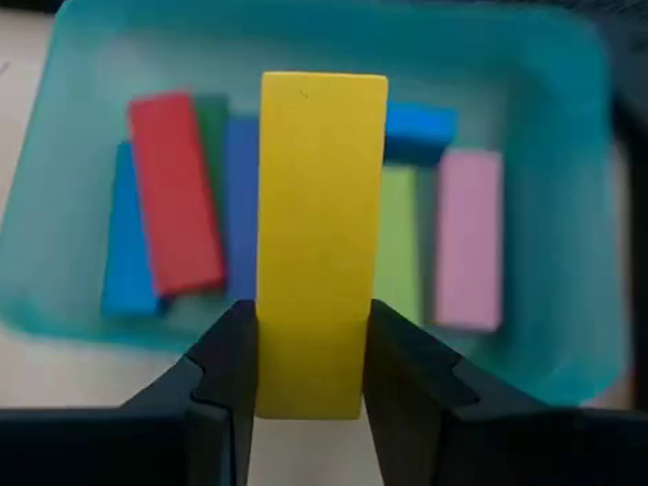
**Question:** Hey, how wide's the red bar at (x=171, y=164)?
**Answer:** roughly 2.5cm

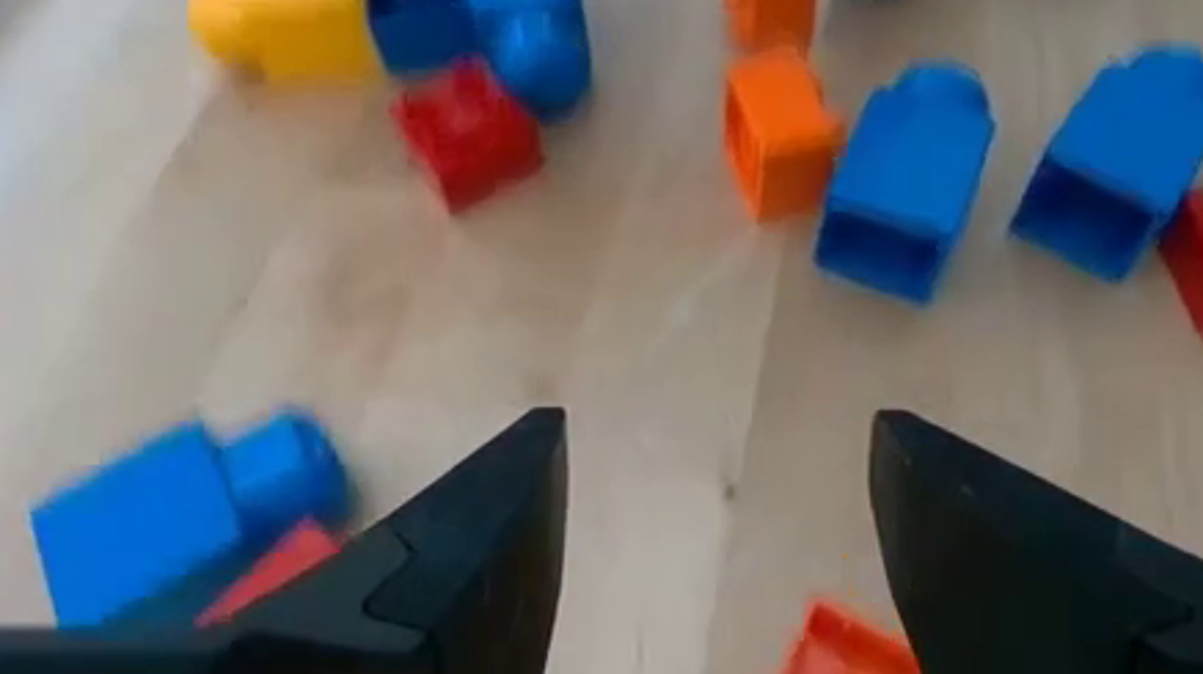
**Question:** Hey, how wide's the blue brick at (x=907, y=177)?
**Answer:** roughly 3.2cm

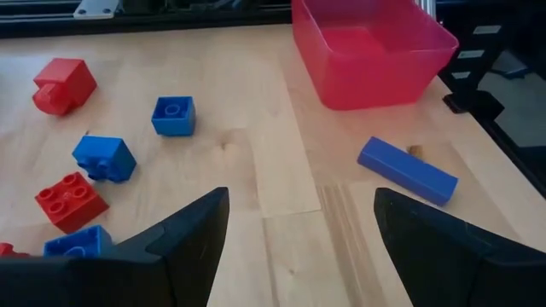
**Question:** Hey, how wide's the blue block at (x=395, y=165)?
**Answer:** roughly 2.7cm

